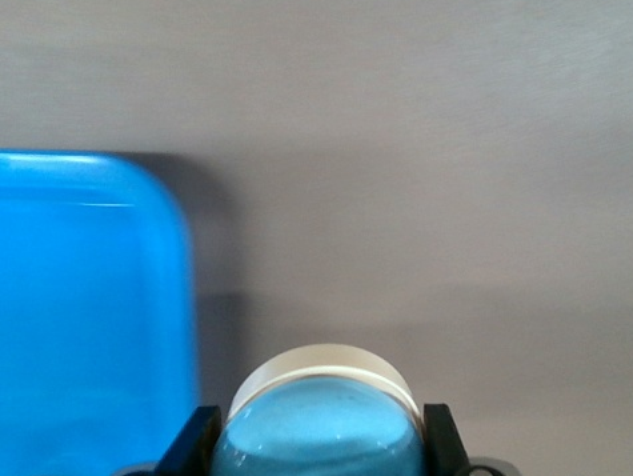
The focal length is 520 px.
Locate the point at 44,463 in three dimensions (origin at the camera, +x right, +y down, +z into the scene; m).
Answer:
(-0.133, 0.111, 0.262)

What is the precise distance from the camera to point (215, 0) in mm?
211

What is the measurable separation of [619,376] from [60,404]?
0.266 metres

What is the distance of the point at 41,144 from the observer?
23.1cm

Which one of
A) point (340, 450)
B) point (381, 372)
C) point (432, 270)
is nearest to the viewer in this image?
point (340, 450)

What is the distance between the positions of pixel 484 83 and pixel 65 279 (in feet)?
0.662

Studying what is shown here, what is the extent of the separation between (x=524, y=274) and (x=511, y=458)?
0.096 metres

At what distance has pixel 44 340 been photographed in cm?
24.7

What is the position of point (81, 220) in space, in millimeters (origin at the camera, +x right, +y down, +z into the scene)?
(-102, -8, 232)

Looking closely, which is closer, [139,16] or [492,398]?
[139,16]

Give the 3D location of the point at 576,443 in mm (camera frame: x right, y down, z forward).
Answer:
(128, 101, 244)

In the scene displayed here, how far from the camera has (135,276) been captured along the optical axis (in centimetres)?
23.6

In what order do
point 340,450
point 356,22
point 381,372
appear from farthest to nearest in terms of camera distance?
point 356,22, point 381,372, point 340,450

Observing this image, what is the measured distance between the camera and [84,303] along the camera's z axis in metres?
0.241

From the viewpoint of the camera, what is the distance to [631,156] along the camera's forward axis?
21.0 cm

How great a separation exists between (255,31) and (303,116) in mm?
39

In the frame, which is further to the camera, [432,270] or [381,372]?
[432,270]

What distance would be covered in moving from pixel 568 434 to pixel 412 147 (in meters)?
0.160

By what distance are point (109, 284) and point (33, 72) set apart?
9.5 centimetres

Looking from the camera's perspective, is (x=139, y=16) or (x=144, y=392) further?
(x=144, y=392)

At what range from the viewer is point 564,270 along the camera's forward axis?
0.224 metres

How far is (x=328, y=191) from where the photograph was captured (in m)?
0.225

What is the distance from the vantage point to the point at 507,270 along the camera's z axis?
8.92 inches
